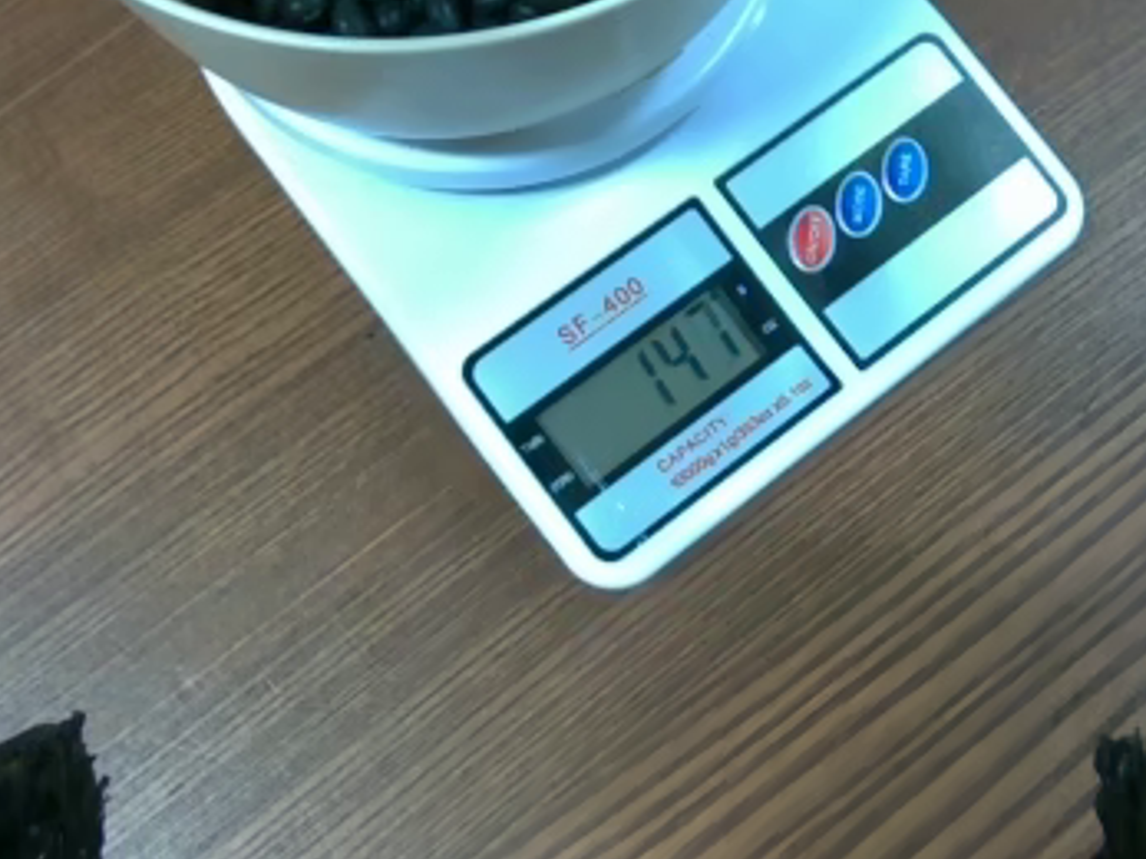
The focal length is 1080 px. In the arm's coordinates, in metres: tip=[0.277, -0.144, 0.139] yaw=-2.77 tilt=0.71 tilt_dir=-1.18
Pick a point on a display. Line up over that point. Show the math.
Display: at (691, 358)
Where the gripper would land: (628, 731)
Gap right in the picture ≈ 0.014 m
Gap up in the picture ≈ 0.082 m
Picture right, in the arm's axes = (cos(yaw), sin(yaw)) = (cos(-2.77), sin(-2.77)) = (-0.932, -0.363)
Picture up, in the arm's axes = (-sin(yaw), cos(yaw)) = (0.363, -0.932)
Move = gap right * picture right + gap up * picture up = 0.014 * (-0.932, -0.363) + 0.082 * (0.363, -0.932) = (0.017, -0.082) m
Target = tip + move = (0.277, -0.144) + (0.017, -0.082) = (0.294, -0.226) m
Distance to move = sqrt(0.017^2 + (-0.082)^2) = 0.084 m
Lined up already (within 0.02 m)? 0.084 >= 0.02, so no
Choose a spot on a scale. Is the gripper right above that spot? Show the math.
Scale: at (668, 272)
Where the gripper would land: (628, 731)
Gap right in the picture ≈ 0.008 m
Gap up in the picture ≈ 0.102 m
Picture right, in the arm's axes = (cos(yaw), sin(yaw)) = (cos(-2.77), sin(-2.77)) = (-0.932, -0.363)
Picture up, in the arm's axes = (-sin(yaw), cos(yaw)) = (0.363, -0.932)
Move = gap right * picture right + gap up * picture up = 0.008 * (-0.932, -0.363) + 0.102 * (0.363, -0.932) = (0.030, -0.098) m
Target = tip + move = (0.277, -0.144) + (0.030, -0.098) = (0.307, -0.242) m
Distance to move = sqrt(0.030^2 + (-0.098)^2) = 0.102 m
Lined up (within 0.02 m)? 0.102 >= 0.02, so no
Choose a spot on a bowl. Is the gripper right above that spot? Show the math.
Bowl: at (470, 84)
Where the gripper would land: (628, 731)
Gap right in the picture ≈ -0.028 m
Gap up in the picture ≈ 0.108 m
Picture right, in the arm's axes = (cos(yaw), sin(yaw)) = (cos(-2.77), sin(-2.77)) = (-0.932, -0.363)
Picture up, in the arm's axes = (-sin(yaw), cos(yaw)) = (0.363, -0.932)
Move = gap right * picture right + gap up * picture up = -0.028 * (-0.932, -0.363) + 0.108 * (0.363, -0.932) = (0.065, -0.090) m
Target = tip + move = (0.277, -0.144) + (0.065, -0.090) = (0.342, -0.234) m
Distance to move = sqrt(0.065^2 + (-0.090)^2) = 0.111 m
Lined up (within 0.02 m)? 0.111 >= 0.02, so no
